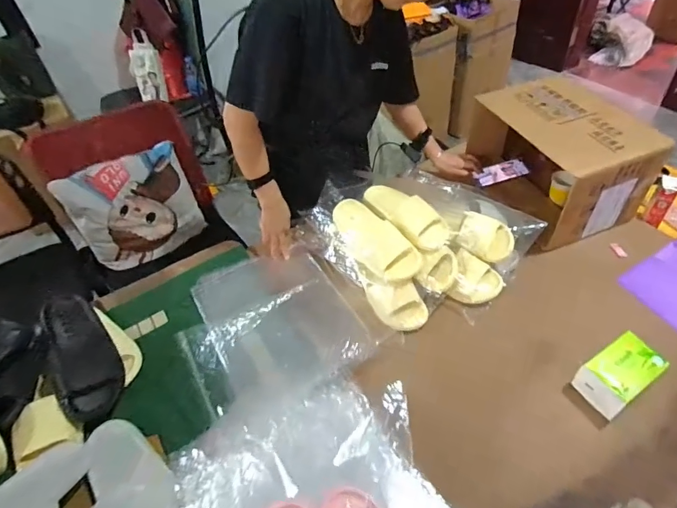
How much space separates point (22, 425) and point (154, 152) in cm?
83.1

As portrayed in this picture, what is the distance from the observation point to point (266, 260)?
3.461 ft

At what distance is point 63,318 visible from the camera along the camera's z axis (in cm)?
87.2

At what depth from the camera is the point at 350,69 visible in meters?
0.950

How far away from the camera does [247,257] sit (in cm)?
104.5

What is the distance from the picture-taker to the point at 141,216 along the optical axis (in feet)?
4.376

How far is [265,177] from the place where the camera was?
95.6cm

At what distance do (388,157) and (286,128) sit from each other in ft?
2.018

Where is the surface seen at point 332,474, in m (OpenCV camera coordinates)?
(-0.008, 0.348, 0.671)

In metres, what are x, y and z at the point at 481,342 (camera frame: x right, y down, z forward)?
(0.303, 0.185, 0.854)

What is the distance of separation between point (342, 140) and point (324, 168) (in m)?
0.084

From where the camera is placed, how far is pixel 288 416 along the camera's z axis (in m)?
0.751

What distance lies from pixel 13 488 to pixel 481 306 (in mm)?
850

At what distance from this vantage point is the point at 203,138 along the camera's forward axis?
2.402 metres

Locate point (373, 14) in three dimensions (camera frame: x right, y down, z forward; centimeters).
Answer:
(7.7, -52.2, 88.2)

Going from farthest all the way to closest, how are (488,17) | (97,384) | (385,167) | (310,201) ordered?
(488,17), (385,167), (310,201), (97,384)

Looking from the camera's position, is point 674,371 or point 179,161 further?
point 179,161

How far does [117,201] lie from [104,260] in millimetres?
186

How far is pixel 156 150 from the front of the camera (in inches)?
52.77

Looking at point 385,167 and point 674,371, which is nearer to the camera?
point 674,371

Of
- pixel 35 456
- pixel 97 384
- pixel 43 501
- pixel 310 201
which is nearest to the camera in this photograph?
pixel 43 501

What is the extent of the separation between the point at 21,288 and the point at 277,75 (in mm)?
1190

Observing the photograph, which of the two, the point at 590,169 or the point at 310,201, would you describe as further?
the point at 310,201
